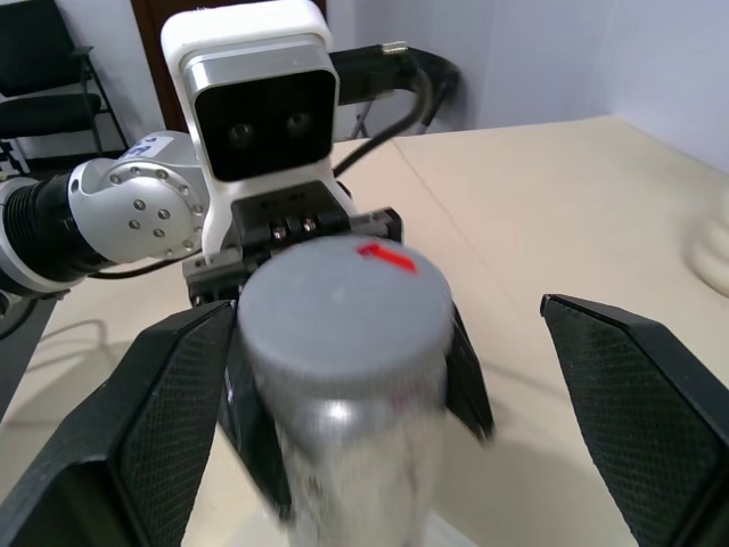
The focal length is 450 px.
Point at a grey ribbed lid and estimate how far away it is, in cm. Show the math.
Location: (337, 312)
Opposite edges: (240, 319), (451, 302)
Size in the image = sqrt((451 - 240)^2 + (319 - 302)^2) = 212 px
Real size: about 4.6 cm
Distance = focal length * real size / size in the image = 450 * 4.6 / 212 = 9.8 cm
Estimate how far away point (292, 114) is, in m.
0.13
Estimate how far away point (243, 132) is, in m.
0.13
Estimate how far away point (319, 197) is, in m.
0.16
